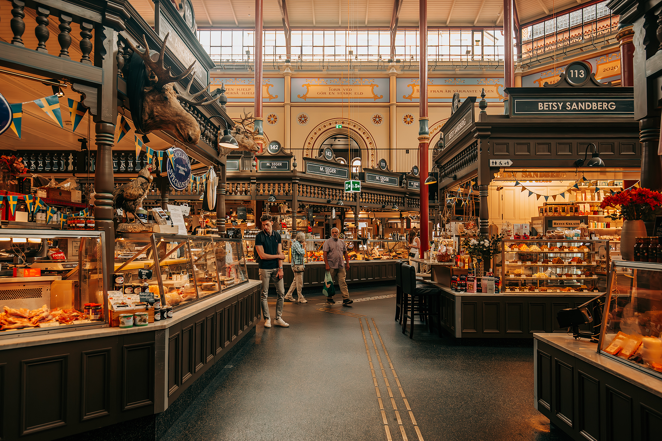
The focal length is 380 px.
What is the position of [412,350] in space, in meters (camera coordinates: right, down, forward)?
(1.09, 1.73, 5.03)

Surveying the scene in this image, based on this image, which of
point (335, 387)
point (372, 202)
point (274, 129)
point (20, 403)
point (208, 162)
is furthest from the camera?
point (274, 129)

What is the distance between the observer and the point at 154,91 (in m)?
3.67

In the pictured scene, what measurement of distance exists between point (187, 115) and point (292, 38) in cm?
1606

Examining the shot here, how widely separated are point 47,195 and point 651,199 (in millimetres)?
6966

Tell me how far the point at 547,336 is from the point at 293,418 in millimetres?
2111

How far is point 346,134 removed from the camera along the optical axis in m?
17.9

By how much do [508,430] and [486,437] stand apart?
0.84 ft

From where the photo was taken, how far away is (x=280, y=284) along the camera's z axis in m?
6.16

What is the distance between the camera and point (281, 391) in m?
3.62

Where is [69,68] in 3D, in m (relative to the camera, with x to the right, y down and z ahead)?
(-2.05, -1.19, 2.98)

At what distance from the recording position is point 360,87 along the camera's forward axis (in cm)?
1741

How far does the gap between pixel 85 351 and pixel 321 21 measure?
18.5 meters

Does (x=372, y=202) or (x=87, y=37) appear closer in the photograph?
(x=87, y=37)

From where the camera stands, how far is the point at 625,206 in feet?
9.41

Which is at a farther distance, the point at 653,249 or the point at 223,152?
the point at 223,152

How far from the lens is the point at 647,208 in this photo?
110 inches

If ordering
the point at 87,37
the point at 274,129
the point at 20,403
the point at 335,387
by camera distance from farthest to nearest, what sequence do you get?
the point at 274,129 > the point at 335,387 > the point at 87,37 > the point at 20,403

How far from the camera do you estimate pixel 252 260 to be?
1029 centimetres

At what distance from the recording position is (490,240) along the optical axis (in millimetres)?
5562

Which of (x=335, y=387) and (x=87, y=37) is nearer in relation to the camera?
(x=87, y=37)

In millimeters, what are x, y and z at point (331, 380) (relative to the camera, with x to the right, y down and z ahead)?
(2, 1661, 3924)

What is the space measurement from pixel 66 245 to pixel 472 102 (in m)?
5.68
